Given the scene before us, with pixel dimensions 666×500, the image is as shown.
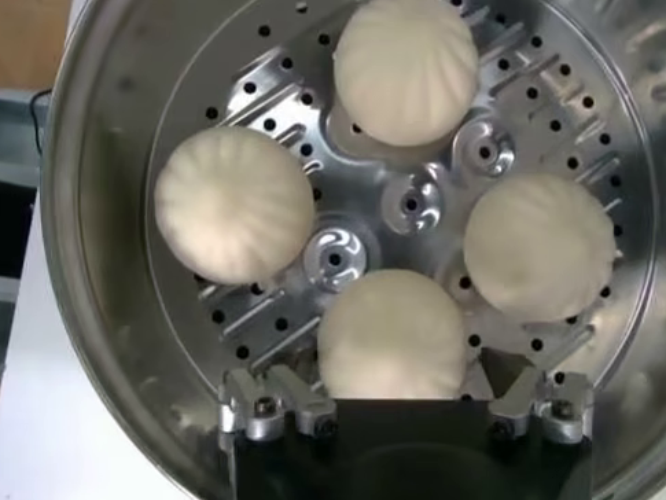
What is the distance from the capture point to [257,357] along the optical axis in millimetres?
243

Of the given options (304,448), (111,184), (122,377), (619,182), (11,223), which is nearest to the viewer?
(304,448)

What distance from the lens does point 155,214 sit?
218mm

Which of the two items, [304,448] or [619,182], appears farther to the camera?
[619,182]

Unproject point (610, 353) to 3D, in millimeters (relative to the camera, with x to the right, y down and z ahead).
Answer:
(150, 56, 232)

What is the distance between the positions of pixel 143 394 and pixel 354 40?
182 mm

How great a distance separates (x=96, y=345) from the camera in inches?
6.78

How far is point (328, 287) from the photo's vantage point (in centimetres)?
24.6

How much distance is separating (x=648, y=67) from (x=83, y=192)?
0.864 feet

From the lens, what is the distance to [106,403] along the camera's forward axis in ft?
0.544

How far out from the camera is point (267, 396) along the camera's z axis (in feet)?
0.521

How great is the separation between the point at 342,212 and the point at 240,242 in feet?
0.209

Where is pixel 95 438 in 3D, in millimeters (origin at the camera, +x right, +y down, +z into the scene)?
(-195, 156, 392)

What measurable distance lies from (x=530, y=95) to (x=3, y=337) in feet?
3.398

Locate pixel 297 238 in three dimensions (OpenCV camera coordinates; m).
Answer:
(-0.017, -0.006, 0.223)

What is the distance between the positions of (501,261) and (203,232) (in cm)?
14.0

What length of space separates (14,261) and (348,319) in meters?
0.873

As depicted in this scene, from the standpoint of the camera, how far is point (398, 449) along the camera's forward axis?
0.452 ft

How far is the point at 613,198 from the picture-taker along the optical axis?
0.779 ft

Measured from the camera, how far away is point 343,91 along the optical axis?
0.231 metres

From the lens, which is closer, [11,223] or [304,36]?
[304,36]

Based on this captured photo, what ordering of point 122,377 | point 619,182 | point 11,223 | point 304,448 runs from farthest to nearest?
1. point 11,223
2. point 619,182
3. point 122,377
4. point 304,448
